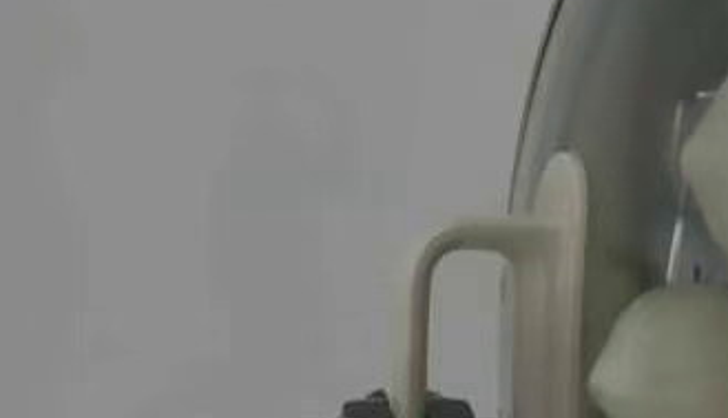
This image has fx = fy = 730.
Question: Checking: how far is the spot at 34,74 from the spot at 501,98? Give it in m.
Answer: 0.321 m.

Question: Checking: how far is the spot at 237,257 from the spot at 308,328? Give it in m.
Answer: 0.070 m.

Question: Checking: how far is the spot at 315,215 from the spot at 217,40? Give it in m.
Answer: 0.138 m.

